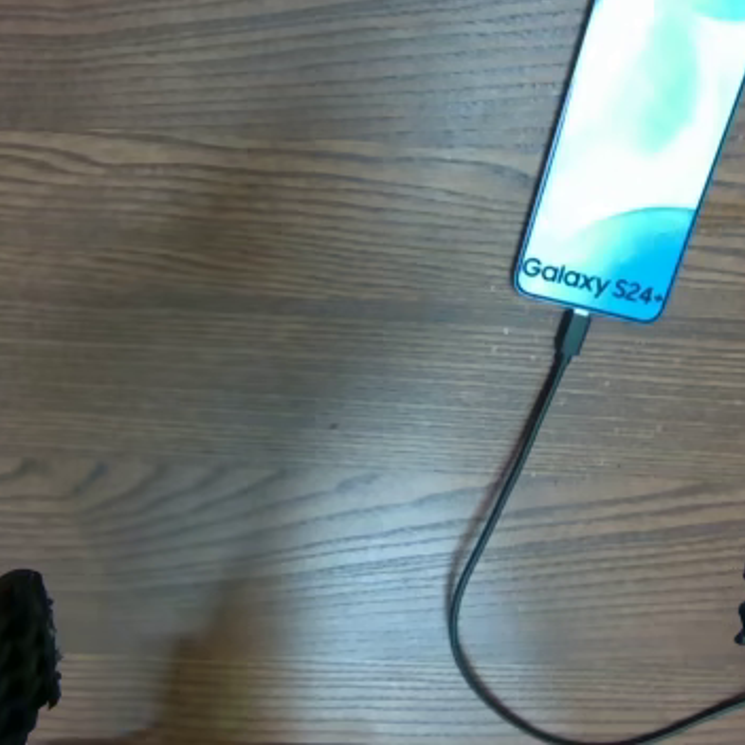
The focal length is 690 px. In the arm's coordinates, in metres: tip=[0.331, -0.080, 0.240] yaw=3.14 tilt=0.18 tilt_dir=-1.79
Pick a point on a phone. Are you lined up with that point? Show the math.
Phone: pixel (671, 32)
Where the gripper would land: (363, 295)
Offset right in the image ≈ 0.133 m
Offset up in the image ≈ 0.117 m
Image right, in the arm's axes = (cos(yaw), sin(yaw)) = (cos(3.14), sin(3.14)) = (-1.000, 0.002)
Image up, in the arm's axes = (-sin(yaw), cos(yaw)) = (-0.002, -1.000)
Move = offset right × image right + offset up × image up = 0.133 × (-1.000, 0.002) + 0.117 × (-0.002, -1.000) = (-0.133, -0.117) m
New position = tip + move = (0.331, -0.080) + (-0.133, -0.117) = (0.198, -0.197) m
Length of the move = √((-0.133)² + (-0.117)²) = 0.177 m
Lined up (within 0.02 m)? 0.177 ≥ 0.02, so no
